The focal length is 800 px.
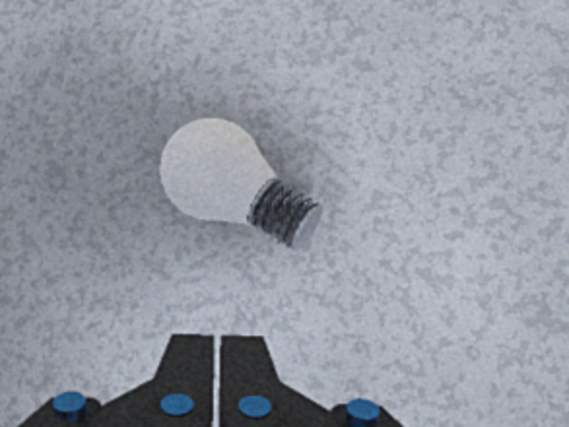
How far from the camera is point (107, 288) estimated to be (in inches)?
10.53

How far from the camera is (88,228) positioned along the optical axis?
0.273 metres

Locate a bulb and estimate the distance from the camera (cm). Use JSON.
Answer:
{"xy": [234, 183], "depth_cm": 23.8}

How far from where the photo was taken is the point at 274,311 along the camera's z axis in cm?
25.6

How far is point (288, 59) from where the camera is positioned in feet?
0.895

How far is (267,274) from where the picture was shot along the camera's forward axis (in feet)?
0.849

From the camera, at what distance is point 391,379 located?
246mm

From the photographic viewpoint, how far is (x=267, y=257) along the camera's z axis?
0.853 ft

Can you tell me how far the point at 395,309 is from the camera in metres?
0.250
